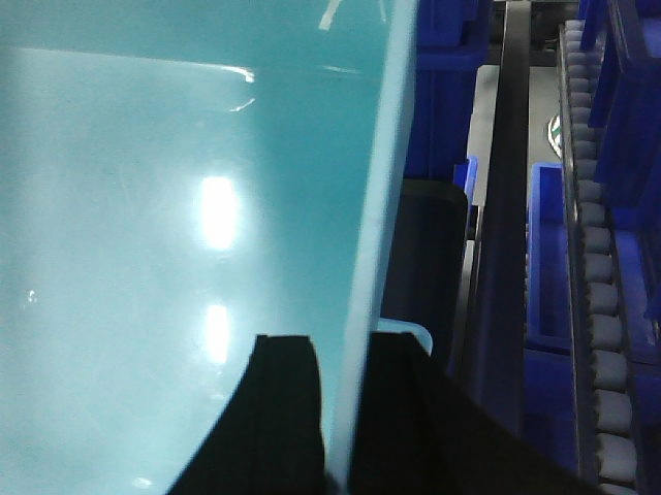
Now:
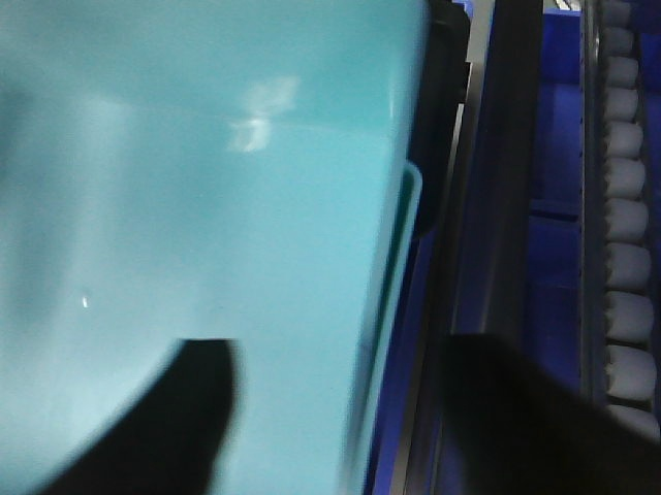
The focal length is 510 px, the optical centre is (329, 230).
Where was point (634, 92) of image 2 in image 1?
[609, 257]
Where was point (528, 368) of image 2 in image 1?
on the gripper
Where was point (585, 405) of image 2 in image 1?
on the gripper
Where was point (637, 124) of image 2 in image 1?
[613, 285]
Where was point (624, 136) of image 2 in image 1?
[602, 295]
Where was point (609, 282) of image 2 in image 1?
[599, 424]
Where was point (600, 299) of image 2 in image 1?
[591, 439]
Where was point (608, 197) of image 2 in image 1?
[593, 348]
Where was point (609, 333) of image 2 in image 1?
[601, 472]
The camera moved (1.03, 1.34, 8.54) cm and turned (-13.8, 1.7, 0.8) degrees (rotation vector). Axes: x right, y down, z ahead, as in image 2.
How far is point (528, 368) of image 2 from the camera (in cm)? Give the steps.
Match in image 1: it moves with the camera, so can't triangulate
Depth by eye: about 9.1 cm
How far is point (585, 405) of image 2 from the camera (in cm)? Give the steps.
Match in image 1: it moves with the camera, so can't triangulate
Depth by eye: about 8.0 cm
